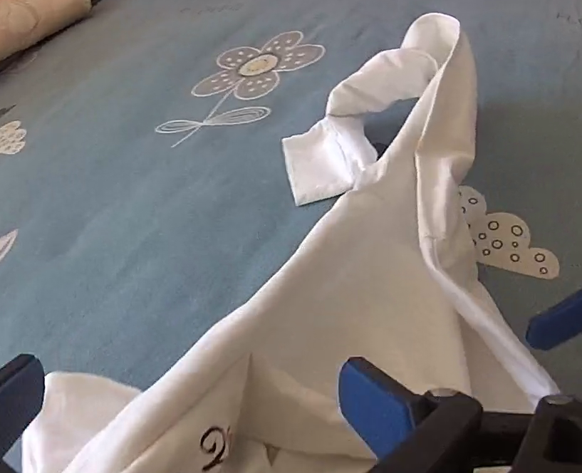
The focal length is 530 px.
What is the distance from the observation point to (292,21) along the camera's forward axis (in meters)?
0.700

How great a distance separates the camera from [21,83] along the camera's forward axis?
2.643ft

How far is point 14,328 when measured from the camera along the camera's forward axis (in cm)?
39.2

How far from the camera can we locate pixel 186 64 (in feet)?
2.228

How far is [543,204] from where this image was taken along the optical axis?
1.241 ft

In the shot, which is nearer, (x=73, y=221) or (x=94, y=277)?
(x=94, y=277)

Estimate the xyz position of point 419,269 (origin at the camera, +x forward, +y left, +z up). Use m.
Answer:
(0.285, -0.071, -0.018)

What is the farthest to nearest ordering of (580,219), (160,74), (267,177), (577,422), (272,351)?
(160,74)
(267,177)
(580,219)
(272,351)
(577,422)

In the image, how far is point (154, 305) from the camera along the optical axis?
0.382m

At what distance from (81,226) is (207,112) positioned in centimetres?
19.3

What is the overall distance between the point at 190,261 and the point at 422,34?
10.46 inches

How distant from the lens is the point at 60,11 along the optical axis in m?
0.936

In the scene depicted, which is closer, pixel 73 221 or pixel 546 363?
pixel 546 363

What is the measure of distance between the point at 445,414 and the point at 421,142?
279 millimetres

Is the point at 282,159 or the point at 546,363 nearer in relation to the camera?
the point at 546,363

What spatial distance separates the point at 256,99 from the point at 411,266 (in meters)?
0.340

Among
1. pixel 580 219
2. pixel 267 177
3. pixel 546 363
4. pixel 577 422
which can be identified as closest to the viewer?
pixel 577 422

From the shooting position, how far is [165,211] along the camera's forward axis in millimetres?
459

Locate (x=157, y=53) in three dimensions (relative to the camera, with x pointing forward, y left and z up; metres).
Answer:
(0.732, 0.189, 0.272)

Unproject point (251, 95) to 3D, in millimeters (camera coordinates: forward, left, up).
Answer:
(577, 41, 157)

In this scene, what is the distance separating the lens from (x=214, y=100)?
1.936 feet

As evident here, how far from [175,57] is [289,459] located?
61.4cm

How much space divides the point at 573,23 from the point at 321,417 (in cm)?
56.9
